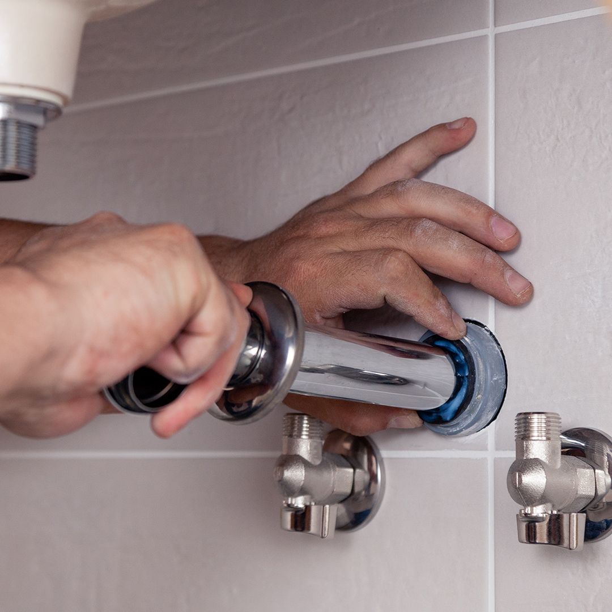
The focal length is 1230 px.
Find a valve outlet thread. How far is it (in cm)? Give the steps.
Location: (537, 426)
Edge pixels: (514, 426), (560, 426)
Span in pixels = 560 − 514 = 46 px
Real span ≈ 1.7 cm
Distance from the camera = focal length × real span / span in pixels = 1230 × 1.7 / 46 = 45.5 cm
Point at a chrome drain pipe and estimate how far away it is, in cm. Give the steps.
Location: (343, 372)
Edge pixels: (105, 390), (505, 374)
Span in pixels = √((505 − 105)² + (390 − 374)²) = 400 px
Real span ≈ 13.9 cm
Distance from the camera = focal length × real span / span in pixels = 1230 × 13.9 / 400 = 42.7 cm
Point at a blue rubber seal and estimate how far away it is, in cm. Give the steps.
Location: (459, 383)
Edge pixels: (446, 422), (457, 343)
Span in pixels = √((457 − 446)² + (422 − 343)²) = 80 px
Real span ≈ 3.2 cm
Distance from the camera = focal length × real span / span in pixels = 1230 × 3.2 / 80 = 49.2 cm
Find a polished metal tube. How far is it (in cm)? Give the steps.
Location: (373, 369)
Edge pixels: (302, 359), (455, 381)
Span in pixels = √((455 − 302)² + (381 − 359)²) = 155 px
Real span ≈ 5.5 cm
Distance from the camera = focal length × real span / span in pixels = 1230 × 5.5 / 155 = 43.6 cm
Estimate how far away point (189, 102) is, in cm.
61.3
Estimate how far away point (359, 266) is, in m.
0.485
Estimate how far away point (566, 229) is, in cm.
49.5
